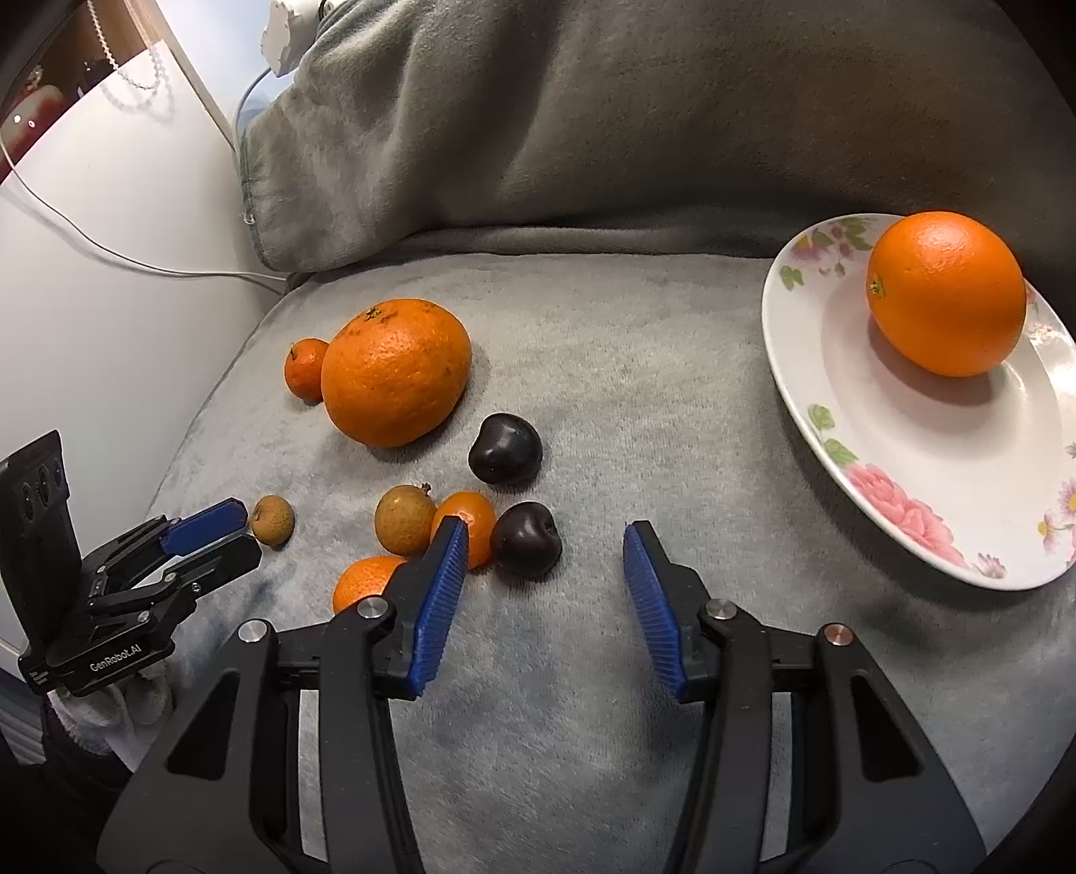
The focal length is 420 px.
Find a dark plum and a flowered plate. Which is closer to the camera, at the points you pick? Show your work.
Dark plum: at (526, 540), depth ~ 12.7 cm
Flowered plate: at (828, 431), depth ~ 10.2 cm
Depths: 10.2 < 12.7
Answer: flowered plate
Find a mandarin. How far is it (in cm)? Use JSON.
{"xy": [367, 582], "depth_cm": 12.0}
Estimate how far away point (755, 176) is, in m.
0.155
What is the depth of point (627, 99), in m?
0.143
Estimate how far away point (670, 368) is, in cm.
16.5
